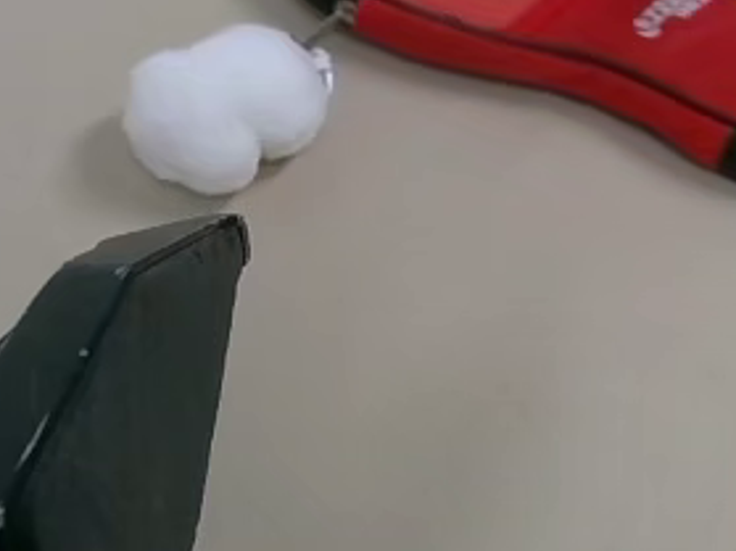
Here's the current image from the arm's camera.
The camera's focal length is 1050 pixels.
(1) In the real world, how wide is the pompom seen at [228, 104] in cm?
Solution: 4.2 cm wide.
(2) From end to end, how long is the pompom seen at [228, 104] in cm?
Solution: I make the pompom seen at [228, 104] about 6.0 cm.
